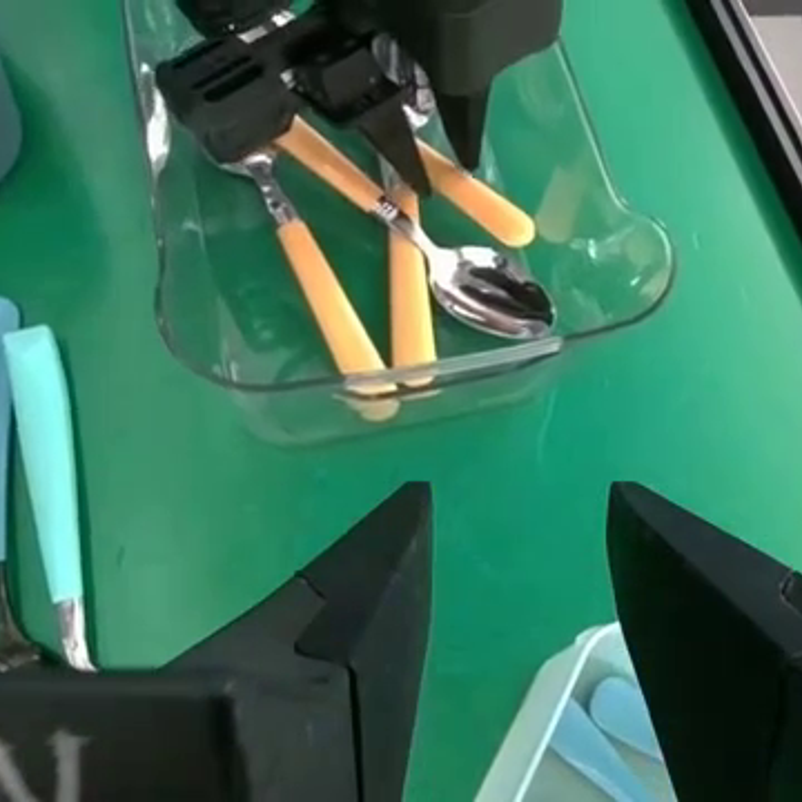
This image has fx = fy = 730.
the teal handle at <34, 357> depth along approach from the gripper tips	17.7 cm
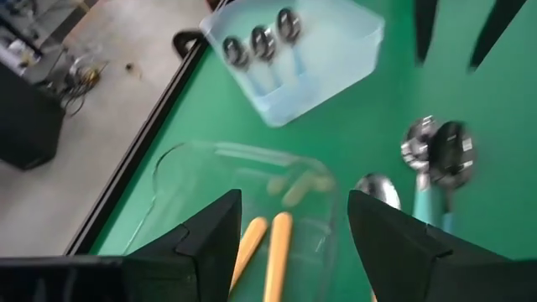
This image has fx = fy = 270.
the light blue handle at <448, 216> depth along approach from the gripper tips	11.3 cm
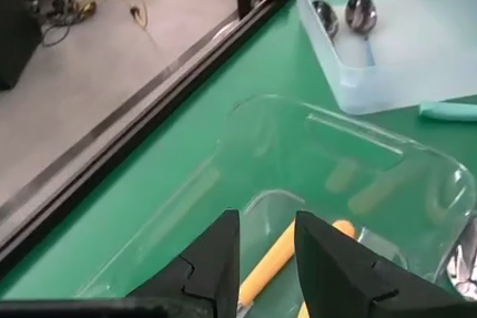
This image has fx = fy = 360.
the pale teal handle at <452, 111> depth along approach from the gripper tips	25.9 cm
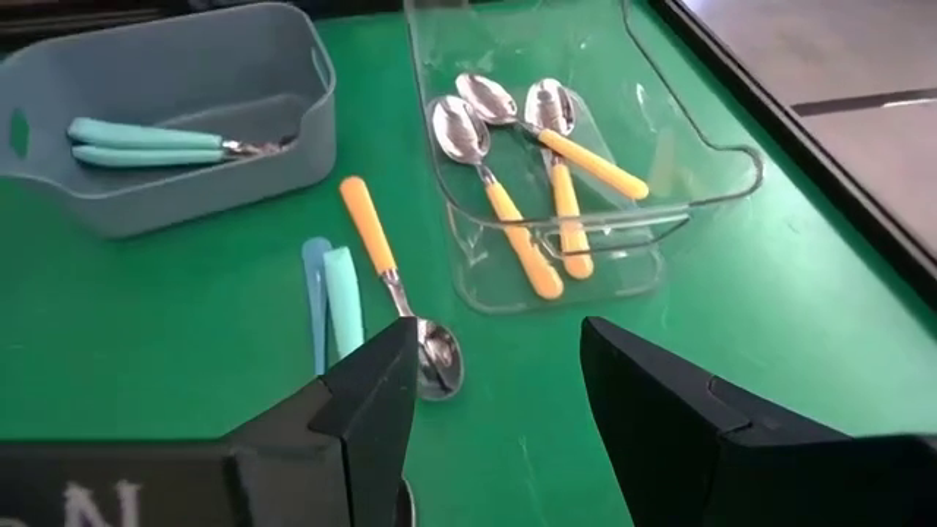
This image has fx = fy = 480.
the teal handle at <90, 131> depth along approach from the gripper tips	26.4 cm
